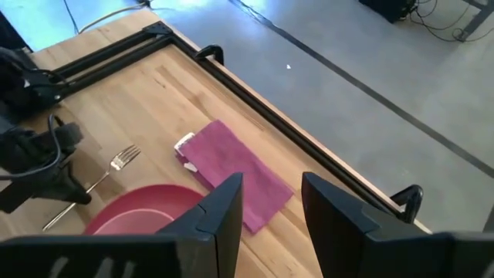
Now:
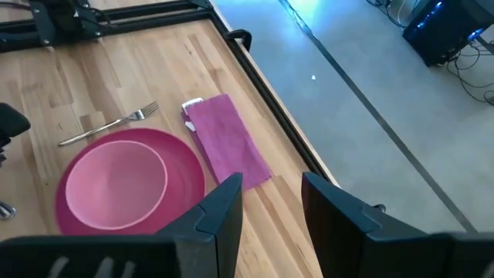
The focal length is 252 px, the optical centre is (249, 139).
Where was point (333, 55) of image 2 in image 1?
[299, 40]
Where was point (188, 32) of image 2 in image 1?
[155, 65]
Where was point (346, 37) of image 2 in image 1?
[306, 18]
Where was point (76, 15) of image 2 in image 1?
[26, 84]
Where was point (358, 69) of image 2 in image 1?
[328, 46]
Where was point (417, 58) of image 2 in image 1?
[379, 18]
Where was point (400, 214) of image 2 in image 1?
[414, 174]
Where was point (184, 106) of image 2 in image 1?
[177, 148]
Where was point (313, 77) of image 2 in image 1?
[288, 67]
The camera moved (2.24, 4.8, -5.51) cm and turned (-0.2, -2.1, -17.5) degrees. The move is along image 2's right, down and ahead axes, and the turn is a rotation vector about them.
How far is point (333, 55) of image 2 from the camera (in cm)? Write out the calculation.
Match in image 1: (299, 40)
Lens distortion: small
Corrected for the turn = (299, 40) rotated by (0.2, 2.1, 17.5) degrees = (337, 59)
Shift in x = 337 − 333 = 4 px, too small to triangulate
Depth ≈ 222.7 cm
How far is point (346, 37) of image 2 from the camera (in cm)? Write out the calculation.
Match in image 1: (306, 18)
Lens distortion: small
Corrected for the turn = (306, 18) rotated by (0.2, 2.1, 17.5) degrees = (350, 40)
Shift in x = 350 − 346 = 4 px, too small to triangulate
Depth ≈ 240.5 cm
